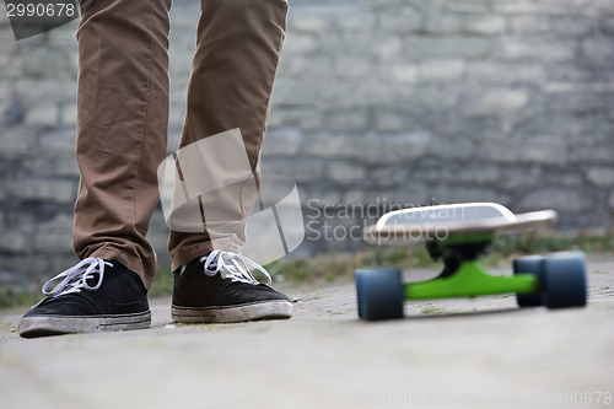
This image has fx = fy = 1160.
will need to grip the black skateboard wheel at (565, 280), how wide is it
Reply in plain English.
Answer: 5 centimeters wide.
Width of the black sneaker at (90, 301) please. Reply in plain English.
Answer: Around 10 centimeters across.
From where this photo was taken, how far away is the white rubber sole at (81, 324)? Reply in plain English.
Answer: Roughly 159 centimeters.
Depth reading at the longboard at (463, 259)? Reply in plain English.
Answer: It's 144 centimeters away.
